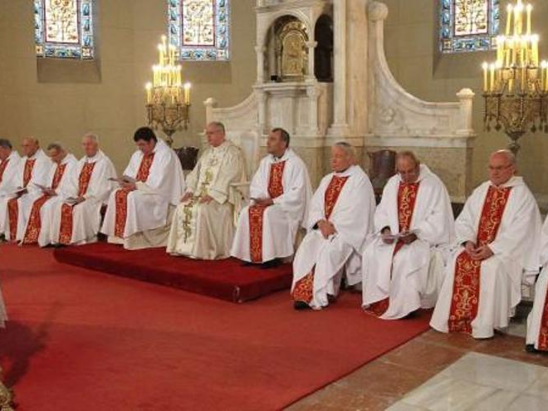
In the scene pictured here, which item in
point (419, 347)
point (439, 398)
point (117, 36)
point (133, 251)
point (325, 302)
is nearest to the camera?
point (439, 398)

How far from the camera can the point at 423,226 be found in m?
6.43

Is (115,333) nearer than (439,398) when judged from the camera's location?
No

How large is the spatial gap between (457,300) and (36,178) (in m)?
6.88

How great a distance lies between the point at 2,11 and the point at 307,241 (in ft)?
28.1

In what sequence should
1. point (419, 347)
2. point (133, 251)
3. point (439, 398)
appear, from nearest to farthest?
1. point (439, 398)
2. point (419, 347)
3. point (133, 251)

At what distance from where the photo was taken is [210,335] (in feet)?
18.8

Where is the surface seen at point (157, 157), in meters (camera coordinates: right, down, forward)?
(-1.50, -0.62, 9.31)

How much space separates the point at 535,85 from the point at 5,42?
354 inches

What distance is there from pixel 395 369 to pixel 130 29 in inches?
417

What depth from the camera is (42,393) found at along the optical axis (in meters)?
4.45

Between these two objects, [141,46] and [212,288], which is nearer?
[212,288]

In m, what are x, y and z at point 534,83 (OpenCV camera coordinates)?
(3.06, -1.44, 8.65)

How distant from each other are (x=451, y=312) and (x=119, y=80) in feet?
31.8

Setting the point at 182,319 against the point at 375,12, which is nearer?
the point at 182,319

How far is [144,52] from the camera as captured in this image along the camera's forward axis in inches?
553

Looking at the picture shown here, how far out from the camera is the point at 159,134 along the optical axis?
14.2 meters

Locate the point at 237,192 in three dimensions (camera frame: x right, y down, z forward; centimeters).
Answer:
(-42, -15, 841)

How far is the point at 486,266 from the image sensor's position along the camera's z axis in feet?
18.8

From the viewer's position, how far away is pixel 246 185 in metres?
8.44

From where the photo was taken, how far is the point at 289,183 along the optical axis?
308 inches

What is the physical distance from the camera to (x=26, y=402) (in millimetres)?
4312

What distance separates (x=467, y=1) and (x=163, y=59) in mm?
5136
